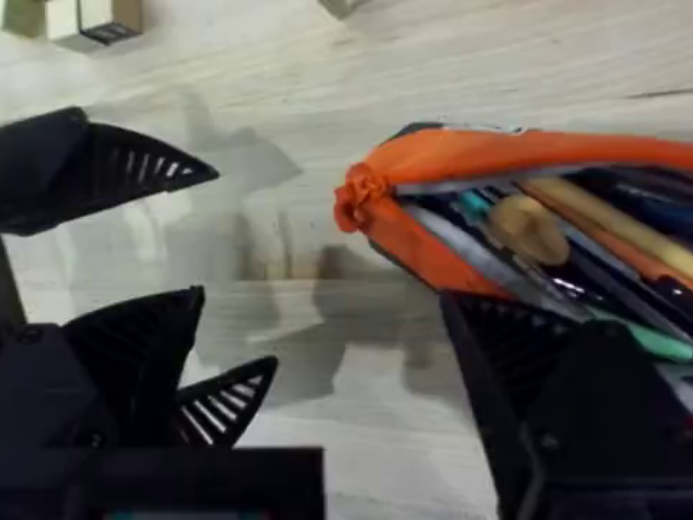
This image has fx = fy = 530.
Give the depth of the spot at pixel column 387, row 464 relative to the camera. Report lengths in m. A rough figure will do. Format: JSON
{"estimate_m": 0.33}
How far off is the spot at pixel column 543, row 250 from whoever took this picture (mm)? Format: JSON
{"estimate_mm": 254}
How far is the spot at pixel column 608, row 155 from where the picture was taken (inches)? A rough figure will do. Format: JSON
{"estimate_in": 7}
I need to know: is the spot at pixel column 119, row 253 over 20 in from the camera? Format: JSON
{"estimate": false}
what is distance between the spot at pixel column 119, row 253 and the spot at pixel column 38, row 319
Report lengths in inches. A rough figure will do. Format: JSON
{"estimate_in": 4}
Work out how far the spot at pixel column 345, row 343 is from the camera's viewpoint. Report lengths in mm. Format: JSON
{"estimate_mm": 336}
